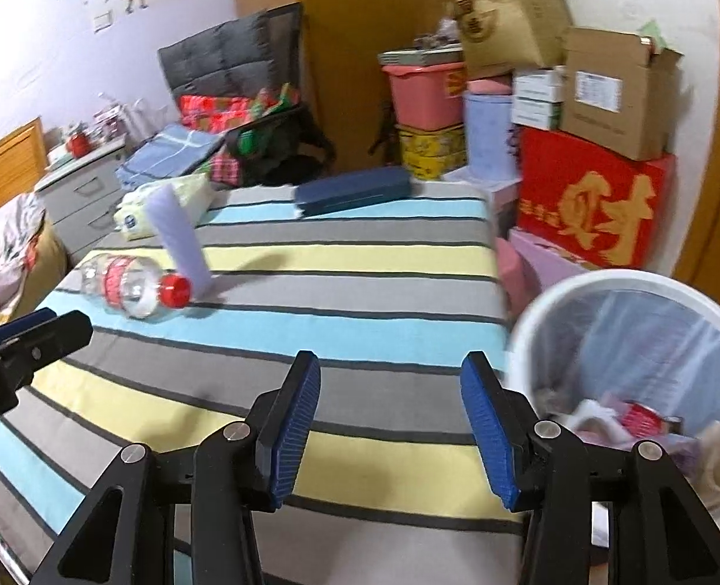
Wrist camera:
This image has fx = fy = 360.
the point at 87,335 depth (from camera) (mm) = 140
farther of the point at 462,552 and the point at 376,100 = point at 376,100
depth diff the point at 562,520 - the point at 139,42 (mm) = -1020
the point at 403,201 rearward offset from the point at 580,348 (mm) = 123
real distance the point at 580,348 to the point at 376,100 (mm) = 993
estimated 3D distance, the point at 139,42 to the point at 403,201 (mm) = 1553
